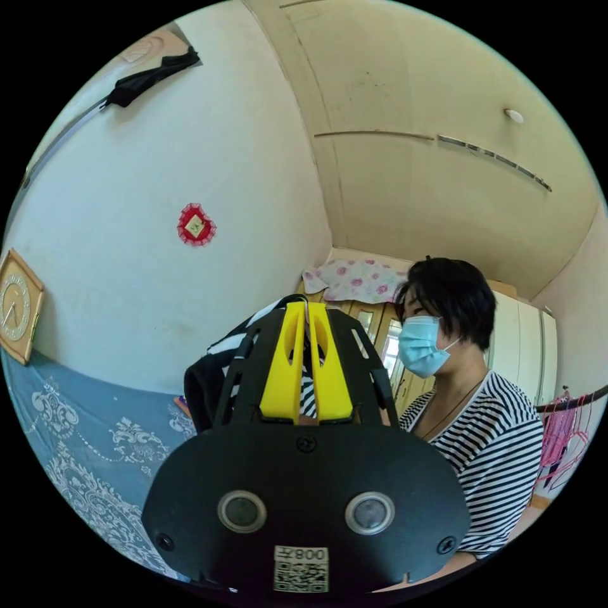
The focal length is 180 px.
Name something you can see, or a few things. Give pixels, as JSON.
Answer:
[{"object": "clock", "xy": [16, 311]}]

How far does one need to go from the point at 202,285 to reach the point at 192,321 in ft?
1.360

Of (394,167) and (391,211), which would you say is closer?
(394,167)

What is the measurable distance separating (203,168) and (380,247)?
3.765 metres

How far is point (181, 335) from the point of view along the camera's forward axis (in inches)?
65.49

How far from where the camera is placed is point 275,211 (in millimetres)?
2407

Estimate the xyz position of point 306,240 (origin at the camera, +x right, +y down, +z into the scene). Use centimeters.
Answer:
(1.3, -138.1, 342.5)

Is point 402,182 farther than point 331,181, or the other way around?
point 331,181

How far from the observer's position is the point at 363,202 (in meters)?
2.986

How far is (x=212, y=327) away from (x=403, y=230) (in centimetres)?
381.1

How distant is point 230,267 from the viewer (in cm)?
206.2

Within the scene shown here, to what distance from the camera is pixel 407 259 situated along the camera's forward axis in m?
3.703

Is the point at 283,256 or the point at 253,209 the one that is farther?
the point at 283,256

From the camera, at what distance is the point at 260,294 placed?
276.7 cm

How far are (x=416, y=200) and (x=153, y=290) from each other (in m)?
3.931

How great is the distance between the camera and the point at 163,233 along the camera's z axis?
119.8cm

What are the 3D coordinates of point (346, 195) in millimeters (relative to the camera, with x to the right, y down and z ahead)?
(800, -2209, 3006)

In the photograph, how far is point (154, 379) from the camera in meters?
1.386
